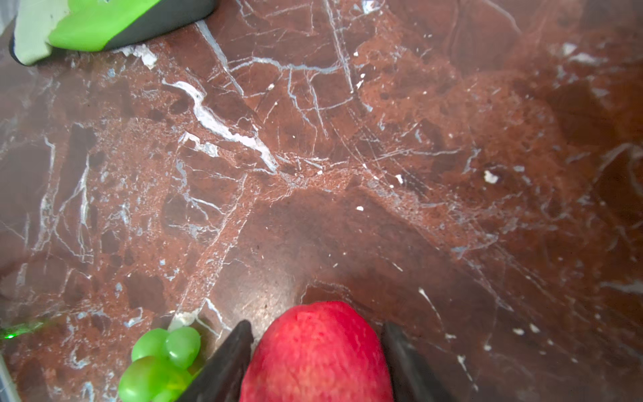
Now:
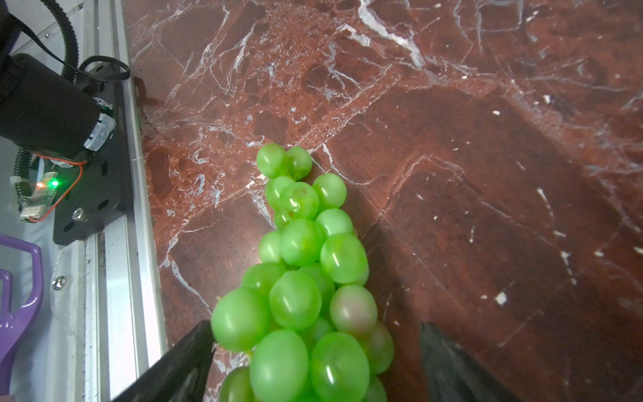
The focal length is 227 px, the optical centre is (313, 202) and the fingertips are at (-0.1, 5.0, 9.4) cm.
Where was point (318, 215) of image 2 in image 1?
out of view
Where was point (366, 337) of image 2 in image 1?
out of view
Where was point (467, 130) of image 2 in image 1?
[340, 238]
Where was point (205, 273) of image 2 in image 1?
out of view
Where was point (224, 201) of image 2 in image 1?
out of view
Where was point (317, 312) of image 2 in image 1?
out of view
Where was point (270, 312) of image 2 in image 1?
out of view
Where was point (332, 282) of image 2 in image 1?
out of view
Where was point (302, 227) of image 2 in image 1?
out of view
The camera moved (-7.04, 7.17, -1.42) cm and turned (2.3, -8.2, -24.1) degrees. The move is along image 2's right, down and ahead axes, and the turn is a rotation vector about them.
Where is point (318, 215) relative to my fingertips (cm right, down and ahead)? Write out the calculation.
Match in image 1: out of view, so can't triangulate
Depth ≈ 10.6 cm
Right of the camera = (x - centre x) × depth / focal length = (318 - 313) × 10.6 / 227 = 0.2 cm
Down from the camera = (y - centre y) × depth / focal length = (215 - 202) × 10.6 / 227 = 0.6 cm
From the fingertips = (right, down, depth) - fingertips = (0.2, 0.6, 10.6) - (-0.1, 5.0, 9.4) = (0.3, -4.4, 1.2) cm
Between the fingers? no
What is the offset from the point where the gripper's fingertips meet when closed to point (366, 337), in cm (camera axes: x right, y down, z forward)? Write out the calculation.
Match in image 1: out of view, so can't triangulate
Depth ≈ 8.4 cm
Right of the camera ≈ 2.0 cm
Down from the camera ≈ 4.7 cm
From the fingertips = (right, down, depth) - fingertips = (2.0, 4.7, 8.4) - (-0.1, 5.0, 9.4) = (2.1, -0.3, -1.0) cm
Between the fingers? maybe
